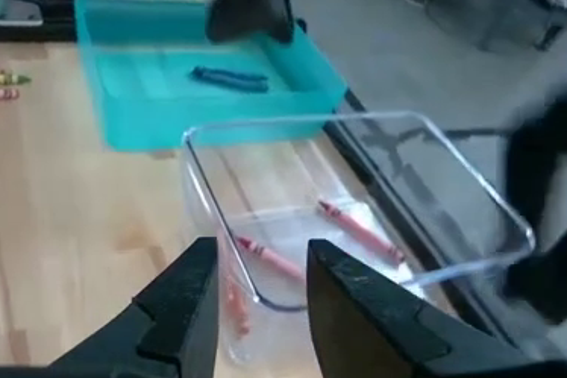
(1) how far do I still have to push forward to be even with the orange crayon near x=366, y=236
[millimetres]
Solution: 309mm
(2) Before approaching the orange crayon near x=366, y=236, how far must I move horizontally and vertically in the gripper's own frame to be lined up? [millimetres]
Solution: 119mm to the right; 149mm down
